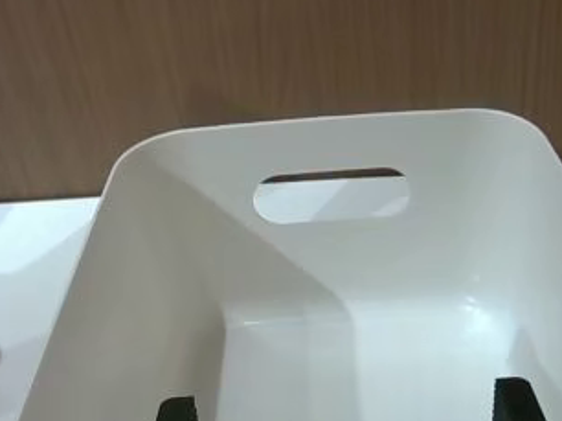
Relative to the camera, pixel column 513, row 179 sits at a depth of 33.2 centimeters.
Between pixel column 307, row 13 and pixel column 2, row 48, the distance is 19.2 centimeters.
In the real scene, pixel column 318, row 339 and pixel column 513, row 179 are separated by 13.2 centimeters, point to point.
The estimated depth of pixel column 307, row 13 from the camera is 43.6 centimeters.
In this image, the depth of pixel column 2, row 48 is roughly 46.0 centimeters.
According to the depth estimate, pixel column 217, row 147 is 34.8 centimeters from the camera.
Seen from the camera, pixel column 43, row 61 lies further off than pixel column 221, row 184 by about 10.5 centimeters.
